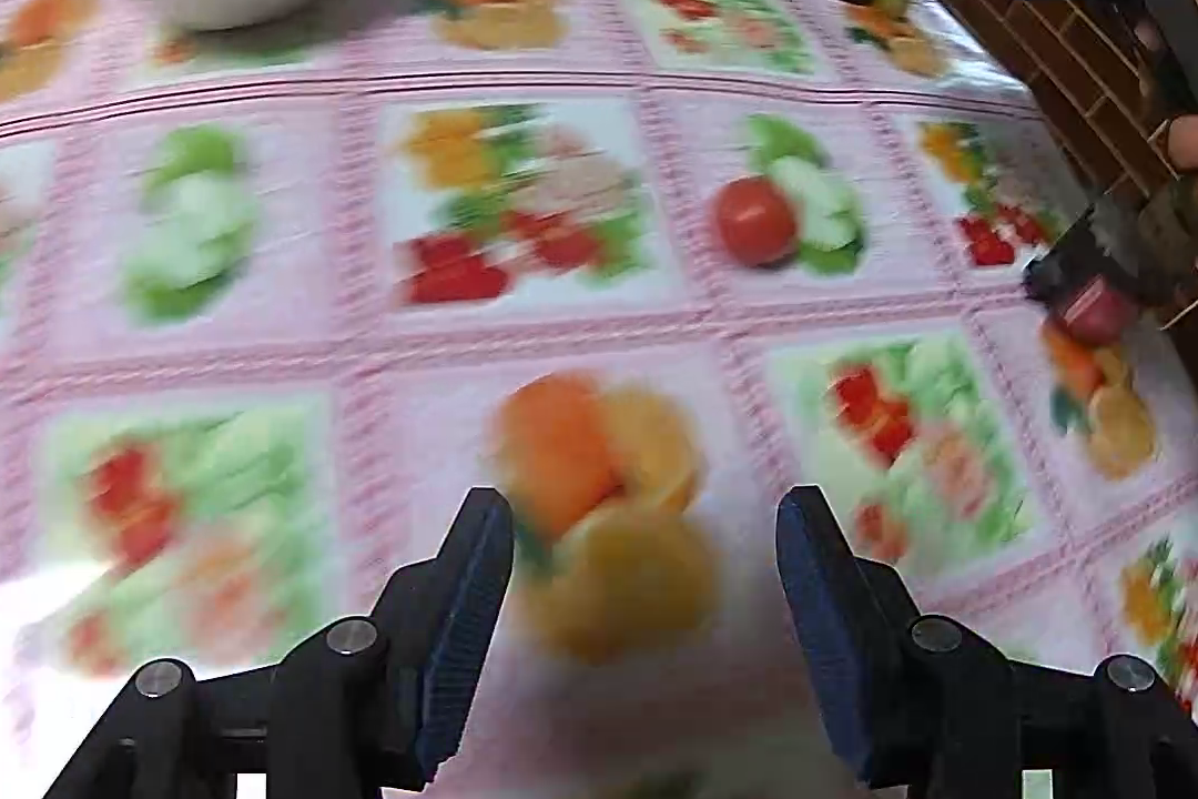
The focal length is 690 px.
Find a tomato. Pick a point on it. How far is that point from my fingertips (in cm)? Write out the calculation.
Where the fingertips would meet: at (642, 506), depth ≈ 13.1 cm
Tomato: at (753, 218), depth ≈ 23.9 cm
Forward = object depth − fingertip depth = 23.9 − 13.1 = 10.8 cm
Right of the fingertips ≈ 3.9 cm
Down from the fingertips ≈ -7.4 cm
Distance = √(forward² + right² + down²) = √(10.8² + 3.9² + (-7.4)²) = 13.7 cm
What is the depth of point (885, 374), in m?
0.248
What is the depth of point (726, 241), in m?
0.245
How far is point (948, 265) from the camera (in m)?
0.289
